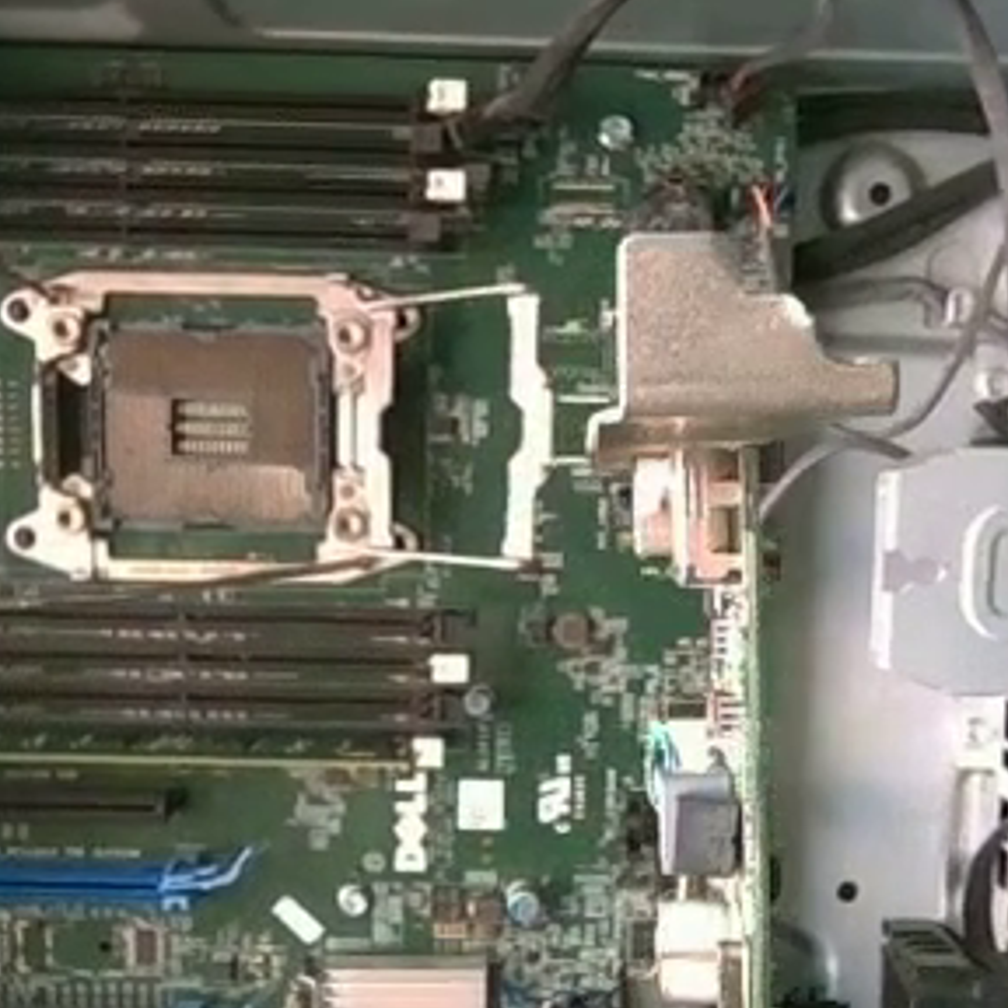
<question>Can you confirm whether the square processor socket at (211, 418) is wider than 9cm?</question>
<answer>nope</answer>
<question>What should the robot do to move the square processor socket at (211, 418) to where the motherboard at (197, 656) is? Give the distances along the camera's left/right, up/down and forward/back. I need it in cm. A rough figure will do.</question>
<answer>left: 1, down: 6 and forward: 1</answer>
